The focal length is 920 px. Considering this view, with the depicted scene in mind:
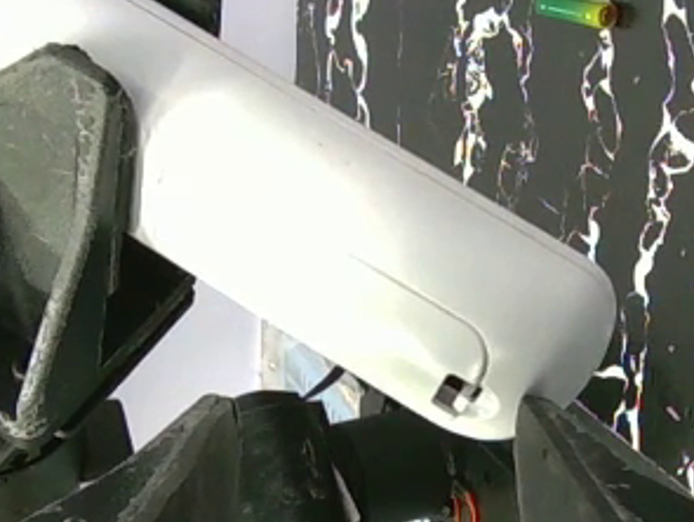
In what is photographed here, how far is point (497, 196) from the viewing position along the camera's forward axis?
0.459m

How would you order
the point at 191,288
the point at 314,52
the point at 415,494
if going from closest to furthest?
the point at 191,288 < the point at 415,494 < the point at 314,52

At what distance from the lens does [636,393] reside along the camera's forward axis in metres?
0.378

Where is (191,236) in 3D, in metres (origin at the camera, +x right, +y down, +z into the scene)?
(-0.026, -0.004, 0.155)

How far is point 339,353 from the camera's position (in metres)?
0.156

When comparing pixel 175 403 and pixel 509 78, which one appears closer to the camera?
pixel 509 78

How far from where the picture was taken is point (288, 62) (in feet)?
2.300

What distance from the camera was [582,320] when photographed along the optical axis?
0.138 m

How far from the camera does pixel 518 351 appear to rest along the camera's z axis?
0.139m

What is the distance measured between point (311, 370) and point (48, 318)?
1.818 feet

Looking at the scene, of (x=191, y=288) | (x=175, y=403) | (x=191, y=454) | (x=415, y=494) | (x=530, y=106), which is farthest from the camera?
(x=175, y=403)

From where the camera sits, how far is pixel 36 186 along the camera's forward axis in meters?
0.156

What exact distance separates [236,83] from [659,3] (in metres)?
0.250

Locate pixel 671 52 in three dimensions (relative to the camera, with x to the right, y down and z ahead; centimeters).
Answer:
(12.1, -7.8, 34.2)

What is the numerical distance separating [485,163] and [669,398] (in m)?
0.158

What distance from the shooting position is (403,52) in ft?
1.740

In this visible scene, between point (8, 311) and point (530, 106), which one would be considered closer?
point (8, 311)

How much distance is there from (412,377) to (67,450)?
0.524 ft

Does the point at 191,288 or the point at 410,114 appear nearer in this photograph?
the point at 191,288

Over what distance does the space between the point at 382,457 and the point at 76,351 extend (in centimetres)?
33.1

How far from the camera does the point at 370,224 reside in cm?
14.1

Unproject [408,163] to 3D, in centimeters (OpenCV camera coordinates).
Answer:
(1.0, -1.5, 14.5)
